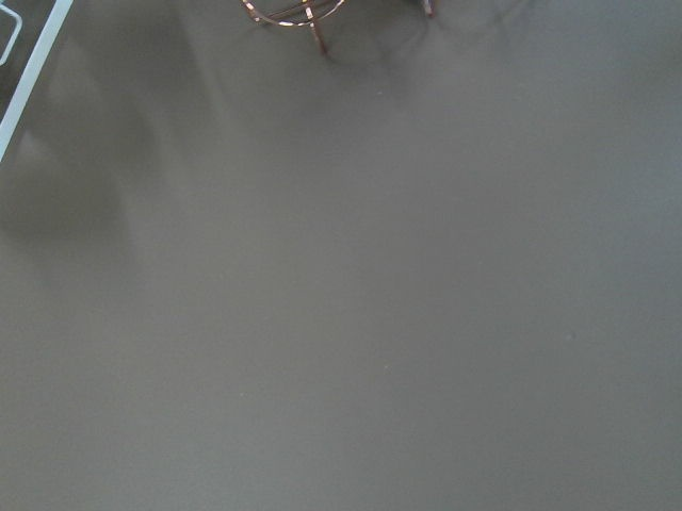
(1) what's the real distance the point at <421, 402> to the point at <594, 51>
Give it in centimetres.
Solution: A straight line from the point at <421, 402> to the point at <594, 51> would be 30.8 cm long.
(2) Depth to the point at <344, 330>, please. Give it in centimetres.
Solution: The point at <344, 330> has a depth from the camera of 39.0 cm.
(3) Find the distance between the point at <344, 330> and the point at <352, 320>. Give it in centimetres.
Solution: The actual distance between the point at <344, 330> and the point at <352, 320> is close to 1.0 cm.
